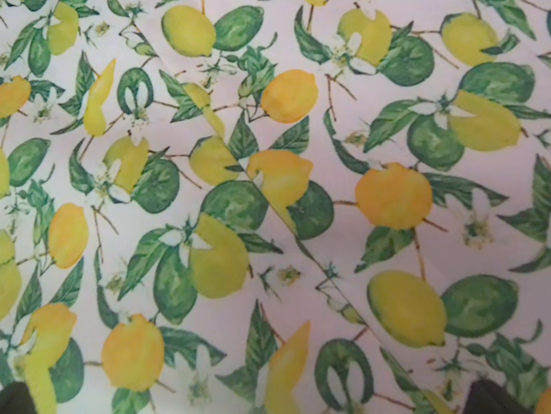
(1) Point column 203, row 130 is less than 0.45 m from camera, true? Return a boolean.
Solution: true
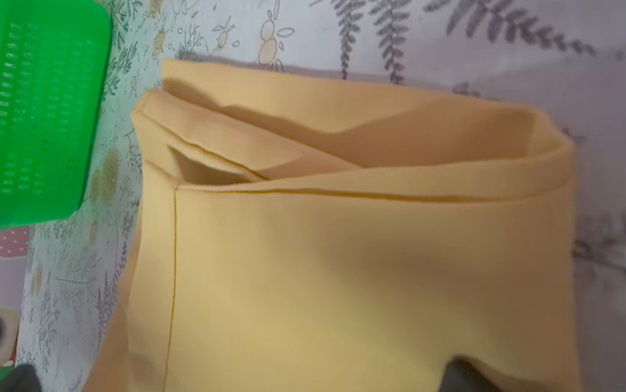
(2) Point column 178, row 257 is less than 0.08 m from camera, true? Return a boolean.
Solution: false
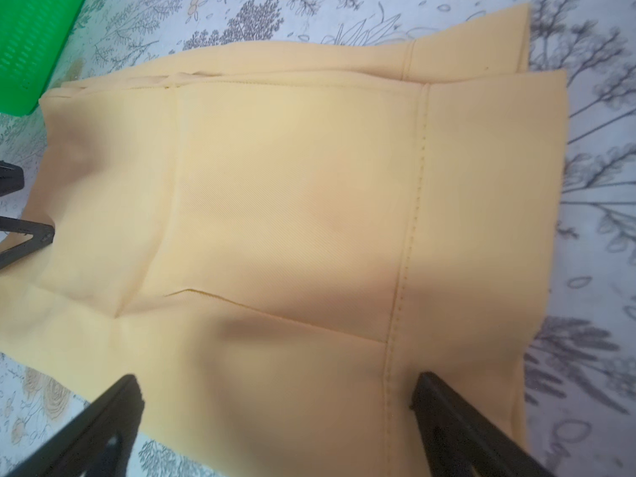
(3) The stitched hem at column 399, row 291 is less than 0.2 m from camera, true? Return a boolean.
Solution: true
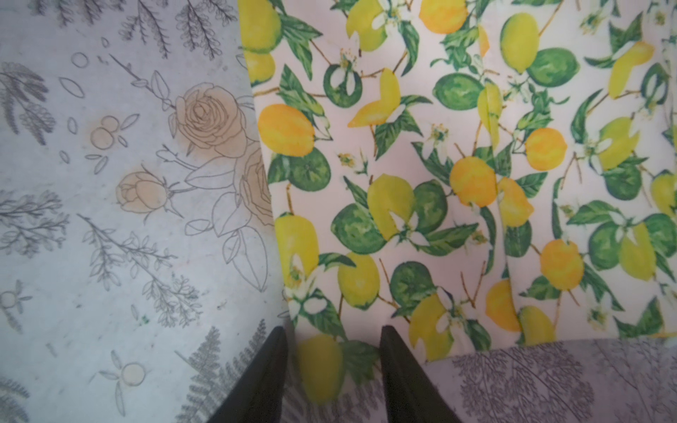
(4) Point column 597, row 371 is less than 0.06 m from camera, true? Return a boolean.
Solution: false
